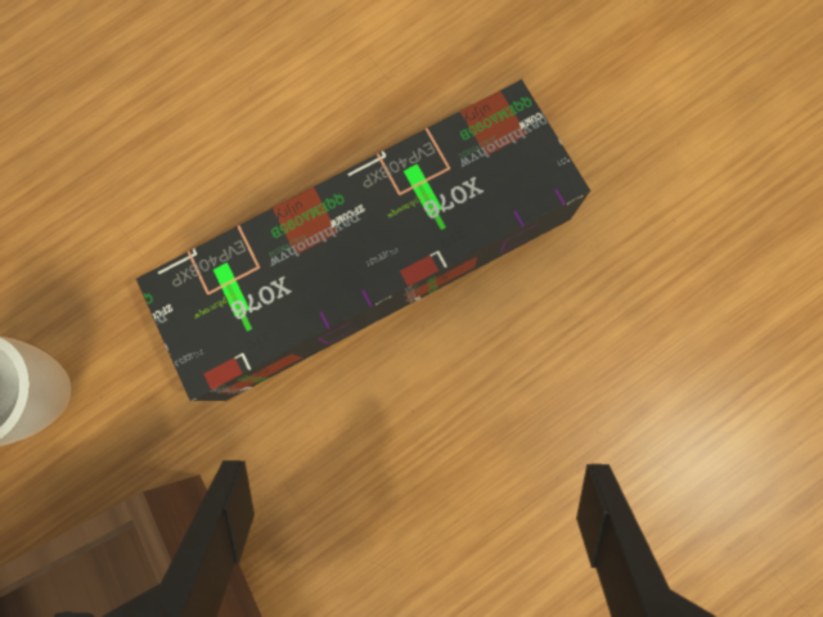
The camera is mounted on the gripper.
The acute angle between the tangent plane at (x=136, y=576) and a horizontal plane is 0°.
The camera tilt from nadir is 10°.
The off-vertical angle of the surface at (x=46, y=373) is 6°.
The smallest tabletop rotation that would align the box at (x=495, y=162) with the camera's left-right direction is 28°.
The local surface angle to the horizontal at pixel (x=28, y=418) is 88°.
